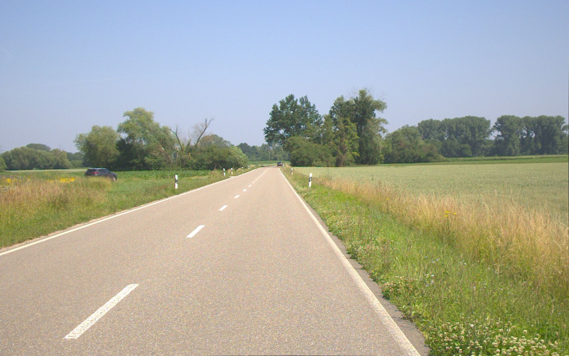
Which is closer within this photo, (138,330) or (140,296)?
(138,330)

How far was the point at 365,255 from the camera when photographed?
15.8 m

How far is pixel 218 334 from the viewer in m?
9.13

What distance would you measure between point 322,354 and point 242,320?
185 cm

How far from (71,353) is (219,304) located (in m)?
3.03

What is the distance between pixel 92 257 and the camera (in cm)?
1631

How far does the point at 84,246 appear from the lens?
18.4 meters

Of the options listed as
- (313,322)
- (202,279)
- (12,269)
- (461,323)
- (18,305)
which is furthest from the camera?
(12,269)

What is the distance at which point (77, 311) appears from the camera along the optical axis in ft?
34.1

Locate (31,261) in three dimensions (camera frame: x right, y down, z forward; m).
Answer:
(-3.87, 1.34, 15.67)

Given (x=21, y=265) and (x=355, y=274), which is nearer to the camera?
(x=355, y=274)

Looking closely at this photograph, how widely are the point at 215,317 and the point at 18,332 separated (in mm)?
1906

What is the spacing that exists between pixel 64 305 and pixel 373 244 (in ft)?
24.1

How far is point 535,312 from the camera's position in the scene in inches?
318

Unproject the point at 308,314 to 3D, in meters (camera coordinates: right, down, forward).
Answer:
(0.26, 1.40, 10.27)

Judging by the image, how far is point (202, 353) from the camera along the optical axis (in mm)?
8197

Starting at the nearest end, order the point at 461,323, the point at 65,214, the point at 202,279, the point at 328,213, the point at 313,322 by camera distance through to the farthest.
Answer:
the point at 461,323 → the point at 313,322 → the point at 202,279 → the point at 65,214 → the point at 328,213

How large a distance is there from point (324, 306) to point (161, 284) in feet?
9.17

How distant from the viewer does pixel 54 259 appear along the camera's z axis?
16.0 m

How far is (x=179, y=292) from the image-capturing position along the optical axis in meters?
12.0

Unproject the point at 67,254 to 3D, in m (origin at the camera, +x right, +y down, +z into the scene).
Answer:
(-3.62, 1.33, 17.04)

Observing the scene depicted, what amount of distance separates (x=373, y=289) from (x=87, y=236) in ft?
33.0
